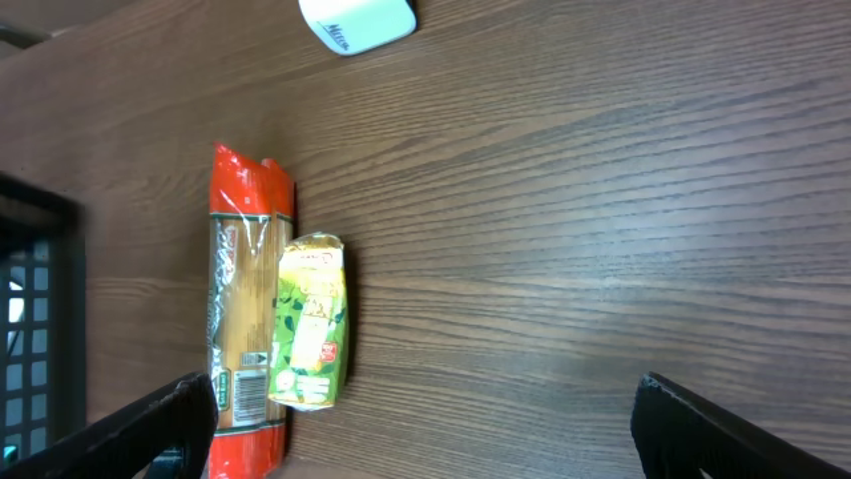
The forward offset of the black barcode at column 249, row 379 from the gripper's fingertips along the gripper's axis is 202 millimetres.
The off-center distance of the black barcode at column 249, row 379 from the gripper centerline is 144 millimetres left.
